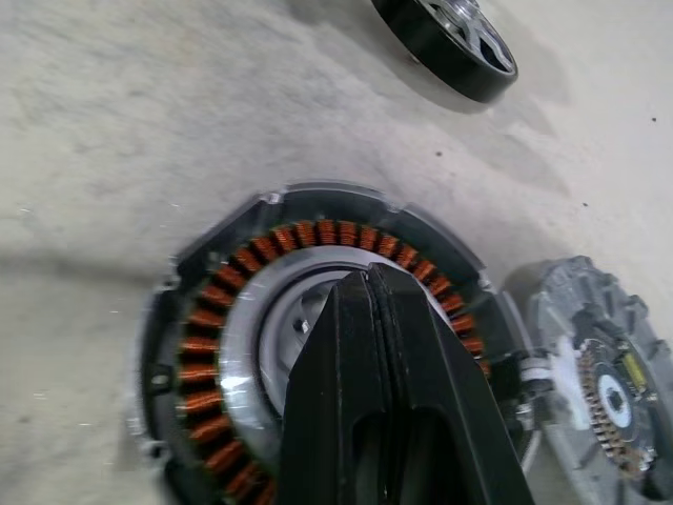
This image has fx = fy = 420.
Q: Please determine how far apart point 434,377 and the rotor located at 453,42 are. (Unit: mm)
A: 157 millimeters
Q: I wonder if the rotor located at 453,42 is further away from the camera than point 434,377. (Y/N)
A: Y
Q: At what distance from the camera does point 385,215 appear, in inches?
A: 4.8 inches
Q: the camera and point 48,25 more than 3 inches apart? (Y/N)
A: Y
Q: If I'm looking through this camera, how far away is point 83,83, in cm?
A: 14.2 centimeters
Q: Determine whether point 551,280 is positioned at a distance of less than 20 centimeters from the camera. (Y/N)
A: Y
